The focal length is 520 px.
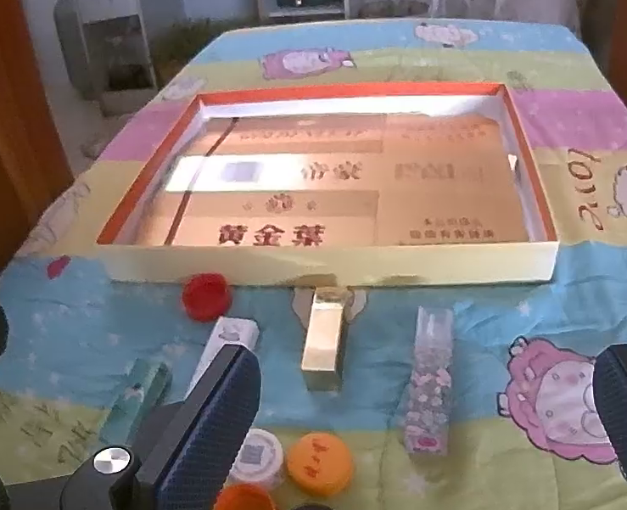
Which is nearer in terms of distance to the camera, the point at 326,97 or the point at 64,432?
the point at 64,432

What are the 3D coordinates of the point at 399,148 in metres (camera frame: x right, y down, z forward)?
(0.070, -0.088, 0.422)

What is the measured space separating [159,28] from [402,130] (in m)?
1.87

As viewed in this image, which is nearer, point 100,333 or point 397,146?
point 100,333

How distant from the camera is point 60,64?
255.3 centimetres

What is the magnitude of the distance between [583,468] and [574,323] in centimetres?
9.3

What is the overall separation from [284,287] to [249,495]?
14.2 centimetres

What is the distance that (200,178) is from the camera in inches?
16.90

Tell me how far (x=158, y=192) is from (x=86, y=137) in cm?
190.4

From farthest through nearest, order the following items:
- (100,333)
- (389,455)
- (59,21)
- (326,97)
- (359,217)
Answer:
1. (59,21)
2. (326,97)
3. (359,217)
4. (100,333)
5. (389,455)

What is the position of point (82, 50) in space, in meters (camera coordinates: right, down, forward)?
(-1.111, -0.889, 2.127)

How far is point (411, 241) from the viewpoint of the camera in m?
0.34

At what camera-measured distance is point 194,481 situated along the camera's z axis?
0.08 metres

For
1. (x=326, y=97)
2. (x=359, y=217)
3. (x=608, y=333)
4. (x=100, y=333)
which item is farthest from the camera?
(x=326, y=97)

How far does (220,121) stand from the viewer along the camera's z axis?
1.675ft

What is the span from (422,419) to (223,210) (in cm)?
23.1

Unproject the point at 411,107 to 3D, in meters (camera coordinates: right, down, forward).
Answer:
(0.089, -0.137, 0.467)

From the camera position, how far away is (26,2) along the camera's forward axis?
237.0 cm

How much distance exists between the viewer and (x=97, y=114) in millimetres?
2230

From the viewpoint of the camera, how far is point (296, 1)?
1.78 metres

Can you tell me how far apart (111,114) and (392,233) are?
216.5cm

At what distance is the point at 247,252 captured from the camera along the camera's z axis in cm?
31.5

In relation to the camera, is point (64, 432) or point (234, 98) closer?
point (64, 432)
